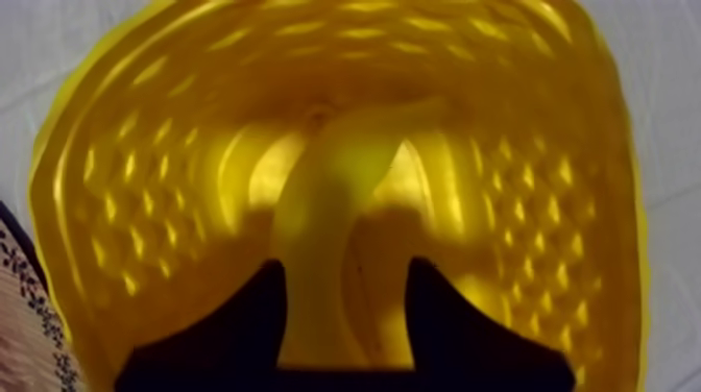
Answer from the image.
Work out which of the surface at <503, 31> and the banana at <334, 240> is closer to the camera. The surface at <503, 31>
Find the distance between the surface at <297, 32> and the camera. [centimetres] 14 centimetres
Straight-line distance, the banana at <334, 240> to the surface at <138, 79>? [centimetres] 12 centimetres
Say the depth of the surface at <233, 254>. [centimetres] 20 centimetres
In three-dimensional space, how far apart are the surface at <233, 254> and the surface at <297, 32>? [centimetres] 11 centimetres
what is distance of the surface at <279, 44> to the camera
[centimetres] 15 centimetres
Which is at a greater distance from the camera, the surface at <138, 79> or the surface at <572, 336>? The surface at <572, 336>
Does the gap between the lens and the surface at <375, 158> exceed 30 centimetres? No
